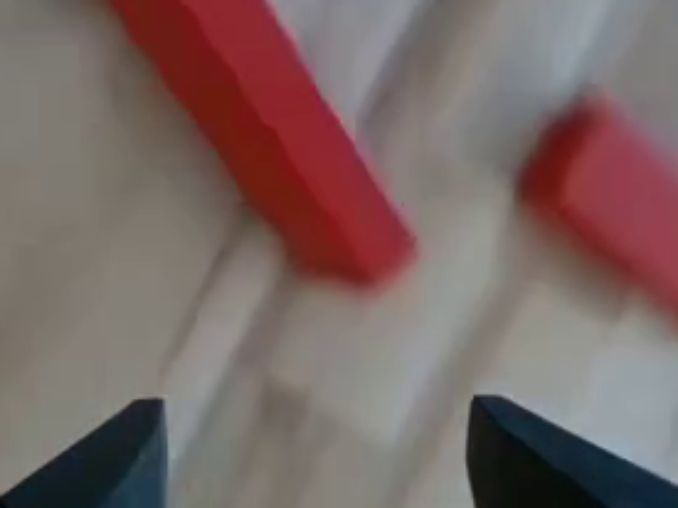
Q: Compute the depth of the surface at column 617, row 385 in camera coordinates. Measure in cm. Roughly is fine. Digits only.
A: 21
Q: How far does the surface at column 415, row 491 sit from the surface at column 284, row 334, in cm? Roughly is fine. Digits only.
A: 5
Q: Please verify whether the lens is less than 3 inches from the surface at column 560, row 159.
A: No
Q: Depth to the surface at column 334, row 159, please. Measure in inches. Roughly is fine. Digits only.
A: 6
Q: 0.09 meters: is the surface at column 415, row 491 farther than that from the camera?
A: Yes
